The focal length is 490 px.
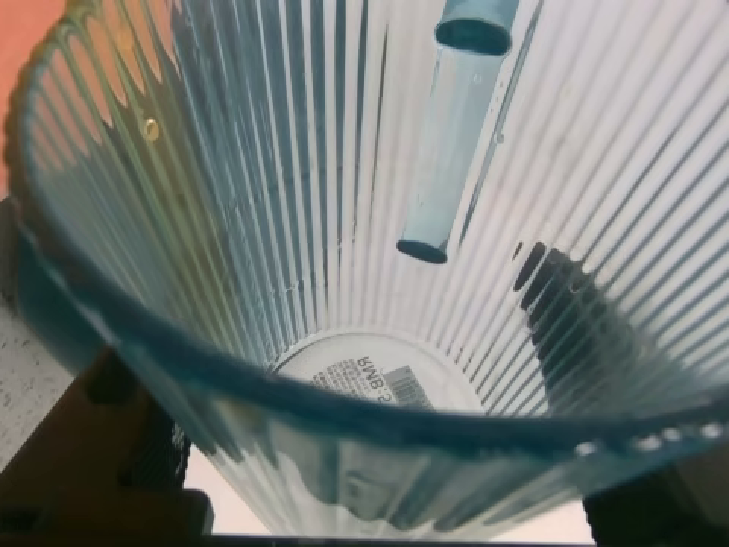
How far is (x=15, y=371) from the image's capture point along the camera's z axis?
0.213 meters

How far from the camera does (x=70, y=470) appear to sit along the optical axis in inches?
2.52

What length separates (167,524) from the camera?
0.058 meters

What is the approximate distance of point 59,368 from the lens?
0.246 metres

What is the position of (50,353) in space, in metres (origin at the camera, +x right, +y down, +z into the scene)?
(-0.157, 0.040, 0.235)

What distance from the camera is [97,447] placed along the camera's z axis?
0.223ft

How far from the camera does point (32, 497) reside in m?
0.060

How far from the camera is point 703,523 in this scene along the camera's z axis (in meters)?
0.067

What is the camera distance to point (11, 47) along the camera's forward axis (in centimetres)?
9.2

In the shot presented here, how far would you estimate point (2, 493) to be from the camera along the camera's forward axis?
60 mm
